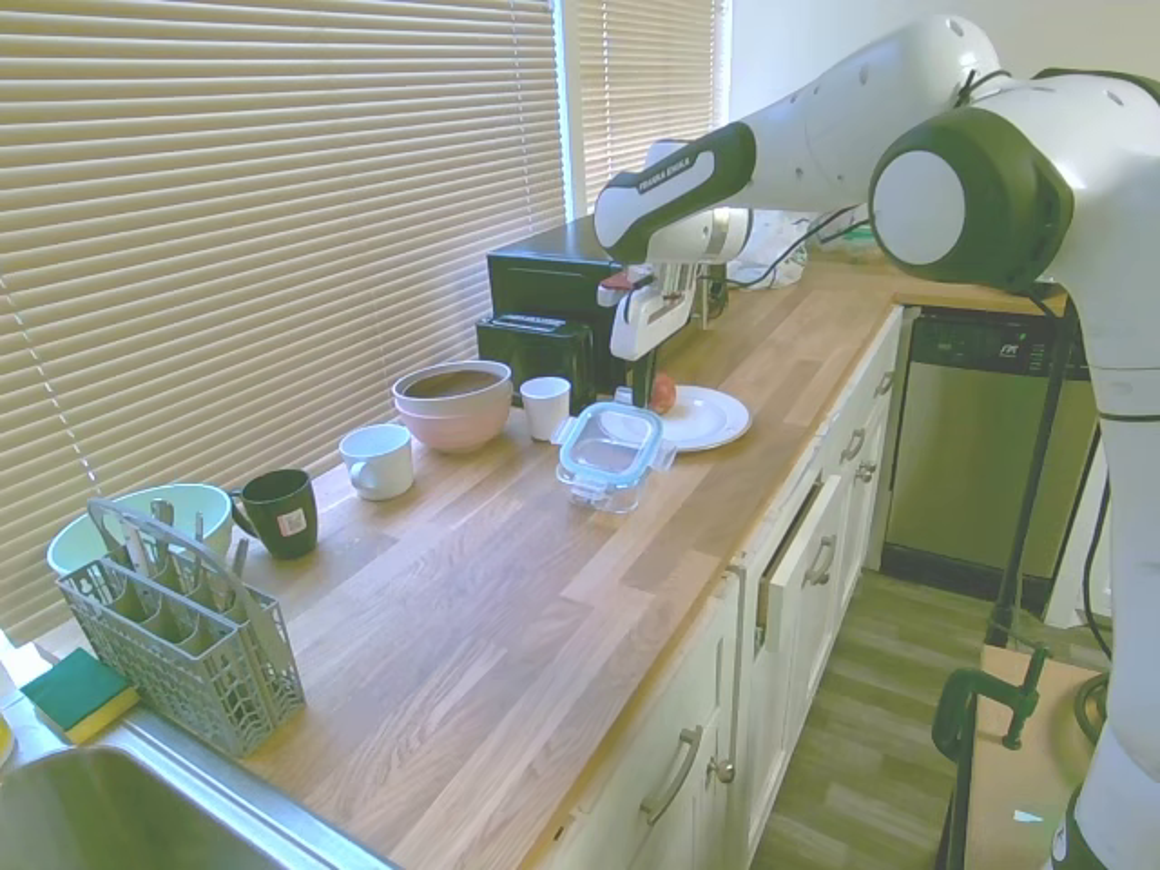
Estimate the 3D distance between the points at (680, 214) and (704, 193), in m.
0.042
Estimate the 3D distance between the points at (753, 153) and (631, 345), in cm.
31.7
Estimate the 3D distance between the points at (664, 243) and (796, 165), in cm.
20.2
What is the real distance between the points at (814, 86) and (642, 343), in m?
0.386
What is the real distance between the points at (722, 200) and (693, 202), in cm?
2.9
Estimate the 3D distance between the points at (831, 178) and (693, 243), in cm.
22.2
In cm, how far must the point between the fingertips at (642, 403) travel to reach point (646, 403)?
1.3
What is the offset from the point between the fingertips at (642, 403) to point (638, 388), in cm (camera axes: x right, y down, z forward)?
-0.7, -1.9, -1.9
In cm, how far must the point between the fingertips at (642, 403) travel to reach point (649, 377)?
5.0
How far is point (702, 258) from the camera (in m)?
0.806
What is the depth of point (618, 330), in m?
0.885
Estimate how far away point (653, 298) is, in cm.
89.3
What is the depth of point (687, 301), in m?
1.013
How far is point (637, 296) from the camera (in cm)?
87.8
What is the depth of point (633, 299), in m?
0.871
